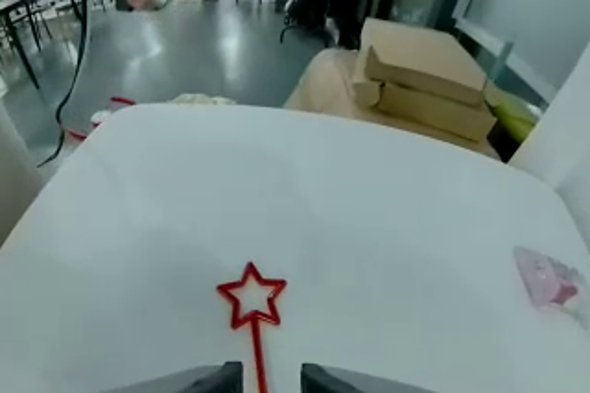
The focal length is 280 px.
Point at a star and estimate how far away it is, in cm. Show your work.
Location: (251, 285)
Edge pixels: (248, 262), (255, 319)
Apparent size = sqrt((255 - 248)**2 + (319 - 262)**2) = 57 px
Actual size ~ 3.9 cm
Depth = focal length * actual size / apparent size = 280 * 3.9 / 57 = 19.2 cm
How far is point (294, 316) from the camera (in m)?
0.177
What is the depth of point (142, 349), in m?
0.155
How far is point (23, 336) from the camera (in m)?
0.146
